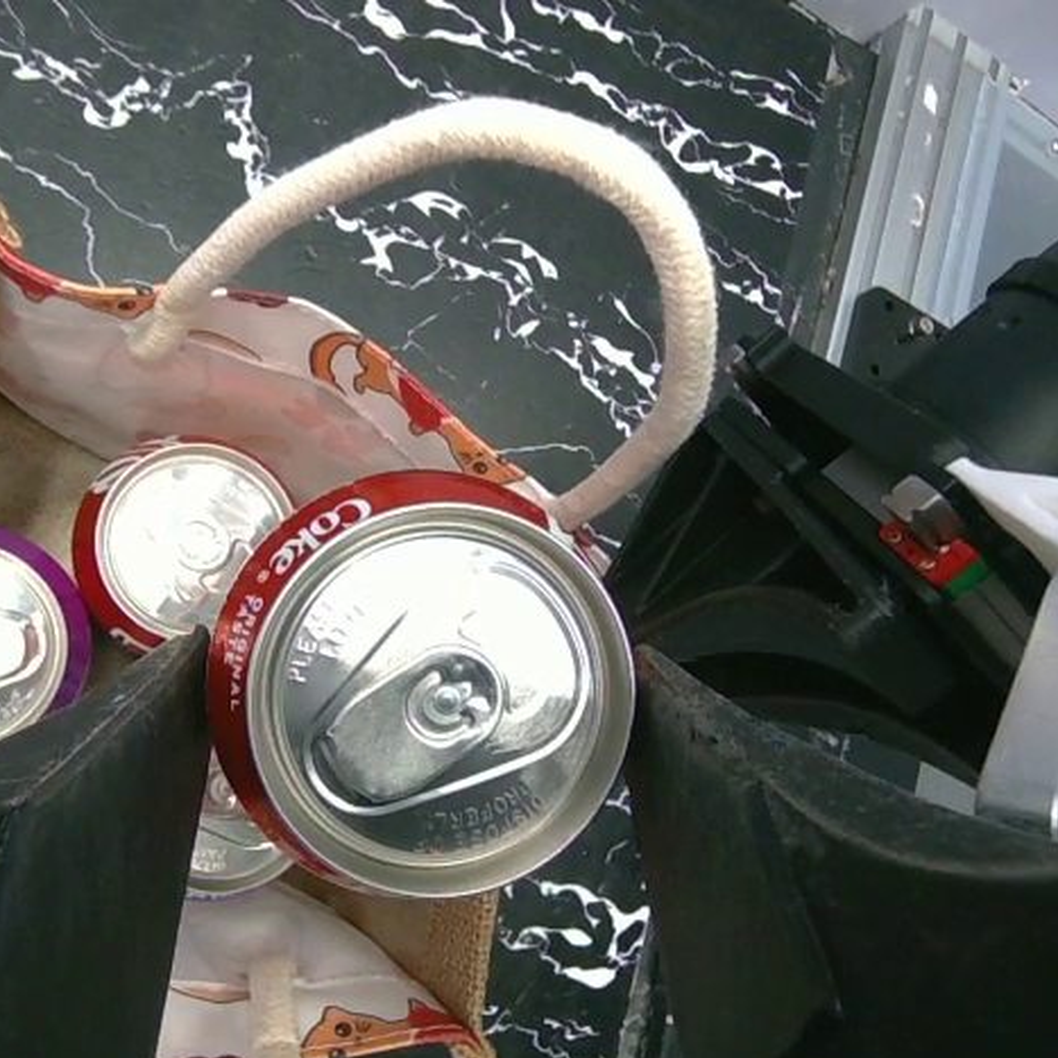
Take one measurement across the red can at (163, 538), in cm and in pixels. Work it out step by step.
True size ≈ 5.7 cm
Opposite edges: (104, 626), (225, 448)
Size in the image = √((225 − 104)² + (626 − 448)²) = 215 px
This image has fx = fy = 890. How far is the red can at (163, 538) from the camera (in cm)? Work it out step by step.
Depth = focal length × true size ÷ size in the image = 890 × 5.7 ÷ 215 = 23.6 cm
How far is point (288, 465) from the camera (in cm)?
27.2
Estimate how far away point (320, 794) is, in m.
0.122
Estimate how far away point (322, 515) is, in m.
0.124
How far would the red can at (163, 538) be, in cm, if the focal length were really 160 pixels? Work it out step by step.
Depth = focal length × true size ÷ size in the image = 160 × 5.7 ÷ 215 = 4.2 cm
